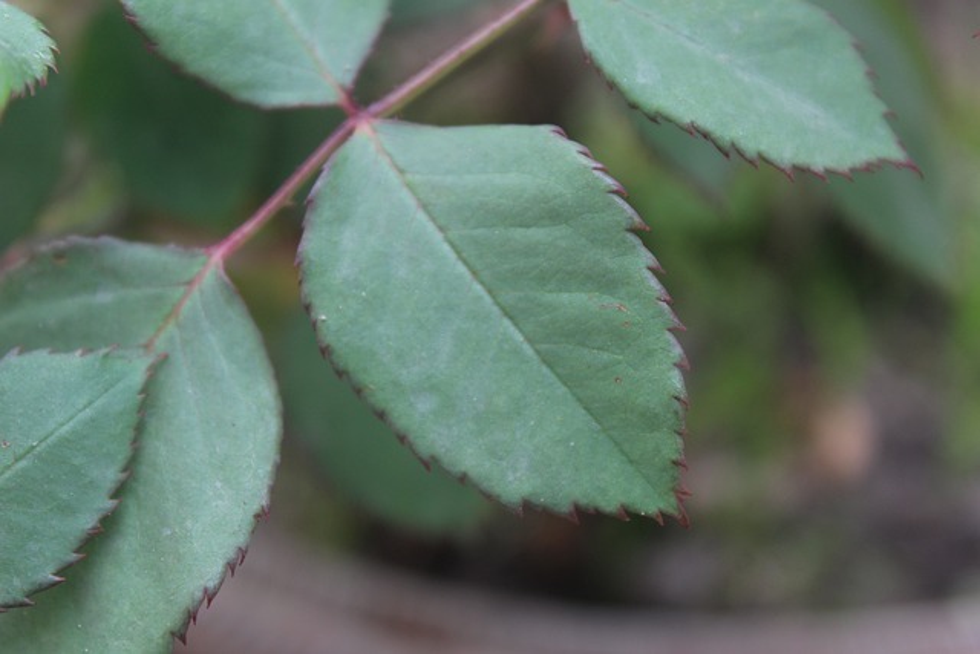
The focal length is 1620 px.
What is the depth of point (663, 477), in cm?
14.0
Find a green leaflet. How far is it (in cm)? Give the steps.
Position in the image: (499, 314)
Endpoints: (349, 143), (677, 510)
Size in pixels = √((677 − 349)² + (510 − 143)²) = 492 px
Physical size ≈ 4.4 cm
Distance from the camera = focal length × physical size ÷ size in pixels = 1620 × 4.4 ÷ 492 = 14.5 cm
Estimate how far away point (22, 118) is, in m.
0.193
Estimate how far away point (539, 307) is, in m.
0.145
